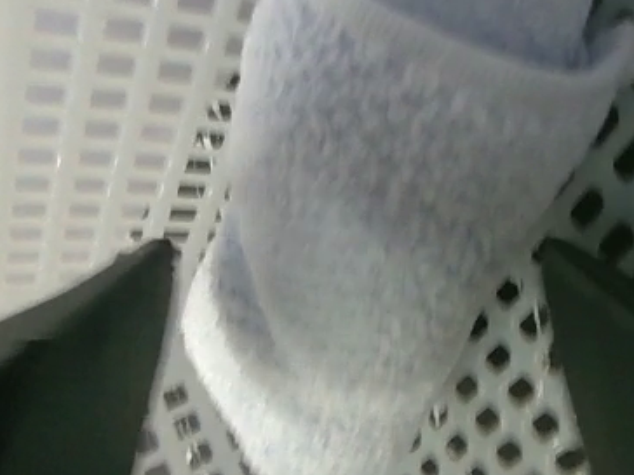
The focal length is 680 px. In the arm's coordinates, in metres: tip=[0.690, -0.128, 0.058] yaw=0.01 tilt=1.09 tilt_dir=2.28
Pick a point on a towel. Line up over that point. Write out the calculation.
Towel: pixel (425, 91)
Going straight down, the gripper lands at: (357, 249)
Offset right in the image ~ 0.034 m
Offset up in the image ~ 0.035 m
Image right, in the arm's axes = (cos(yaw), sin(yaw)) = (cos(0.01), sin(0.01)) = (1.000, 0.010)
Image up, in the arm's axes = (-sin(yaw), cos(yaw)) = (-0.010, 1.000)
Move = offset right * image right + offset up * image up = 0.034 * (1.000, 0.010) + 0.035 * (-0.010, 1.000) = (0.034, 0.035) m
New position = tip + move = (0.690, -0.128) + (0.034, 0.035) = (0.724, -0.093) m
Distance to move = sqrt(0.034**2 + 0.035**2) = 0.049 m
Lined up before the move (within 0.02 m)? 0.049 >= 0.02, so no
